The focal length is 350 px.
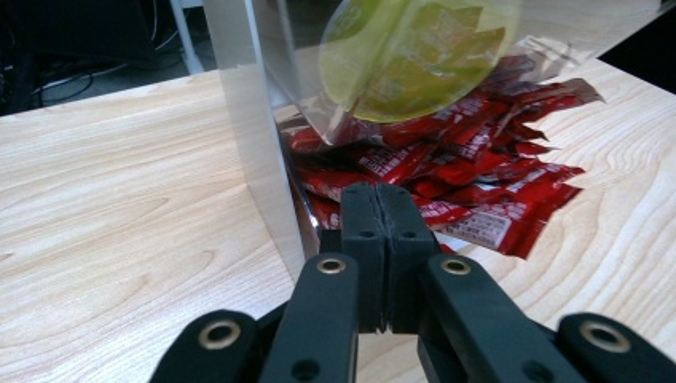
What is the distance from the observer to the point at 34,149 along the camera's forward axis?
0.970 ft

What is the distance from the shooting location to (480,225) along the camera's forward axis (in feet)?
0.451

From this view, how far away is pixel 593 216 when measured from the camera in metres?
0.264

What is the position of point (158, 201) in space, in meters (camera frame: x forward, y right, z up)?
(0.261, -0.136, -0.008)

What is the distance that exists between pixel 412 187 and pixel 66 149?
0.308m

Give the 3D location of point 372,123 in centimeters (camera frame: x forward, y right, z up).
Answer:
(11.4, 1.1, 2.2)

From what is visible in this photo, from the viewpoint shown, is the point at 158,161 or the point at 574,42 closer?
the point at 574,42

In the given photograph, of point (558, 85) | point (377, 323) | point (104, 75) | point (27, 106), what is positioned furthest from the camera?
point (104, 75)

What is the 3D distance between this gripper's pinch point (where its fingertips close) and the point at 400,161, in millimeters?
26

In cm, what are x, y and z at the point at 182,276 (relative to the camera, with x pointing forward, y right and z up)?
(22.0, -9.9, -5.4)

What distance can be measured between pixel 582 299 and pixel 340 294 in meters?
0.223

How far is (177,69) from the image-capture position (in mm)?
1634

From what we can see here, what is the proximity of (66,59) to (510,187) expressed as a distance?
211.9cm

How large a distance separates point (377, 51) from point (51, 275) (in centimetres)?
25.0

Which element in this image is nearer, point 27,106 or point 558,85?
point 558,85

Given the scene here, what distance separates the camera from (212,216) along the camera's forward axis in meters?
0.253

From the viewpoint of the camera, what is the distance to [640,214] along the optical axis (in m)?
0.267

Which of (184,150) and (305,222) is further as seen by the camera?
(184,150)

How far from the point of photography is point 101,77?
1585 mm

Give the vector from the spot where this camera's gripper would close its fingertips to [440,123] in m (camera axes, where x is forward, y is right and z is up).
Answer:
(0.008, 0.026, 0.031)

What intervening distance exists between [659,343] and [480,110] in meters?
0.194

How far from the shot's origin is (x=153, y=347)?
0.627 feet

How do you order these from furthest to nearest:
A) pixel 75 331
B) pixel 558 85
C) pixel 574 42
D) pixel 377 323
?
pixel 75 331
pixel 558 85
pixel 574 42
pixel 377 323

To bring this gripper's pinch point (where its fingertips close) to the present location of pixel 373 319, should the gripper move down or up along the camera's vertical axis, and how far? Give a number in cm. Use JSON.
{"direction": "down", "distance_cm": 2.3}

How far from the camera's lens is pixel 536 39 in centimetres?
10.6

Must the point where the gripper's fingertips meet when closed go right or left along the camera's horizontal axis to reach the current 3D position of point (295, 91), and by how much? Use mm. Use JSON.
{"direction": "left", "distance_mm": 24}

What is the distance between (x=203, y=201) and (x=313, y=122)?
18.0 centimetres
